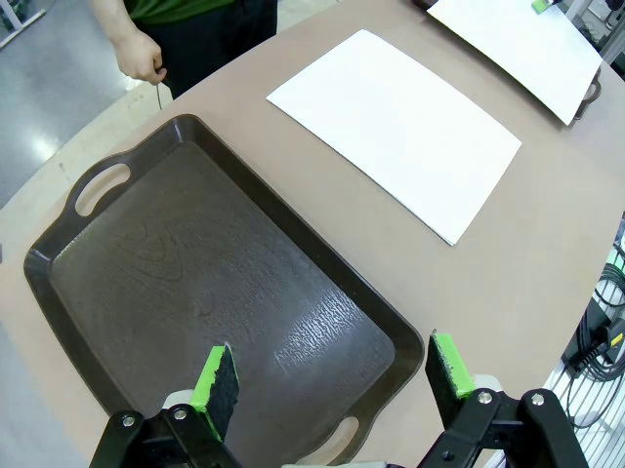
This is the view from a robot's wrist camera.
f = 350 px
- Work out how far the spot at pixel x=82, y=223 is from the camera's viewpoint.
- 36.4 cm
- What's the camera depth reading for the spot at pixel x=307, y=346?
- 34.1 cm
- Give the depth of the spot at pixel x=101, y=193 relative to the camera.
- 37.8 cm
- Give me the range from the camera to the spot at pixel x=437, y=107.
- 44.5 cm
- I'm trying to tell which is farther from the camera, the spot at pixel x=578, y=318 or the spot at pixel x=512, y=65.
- The spot at pixel x=512, y=65
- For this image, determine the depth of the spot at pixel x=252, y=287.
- 35.6 cm
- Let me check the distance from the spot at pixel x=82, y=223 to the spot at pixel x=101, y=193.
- 4.4 cm
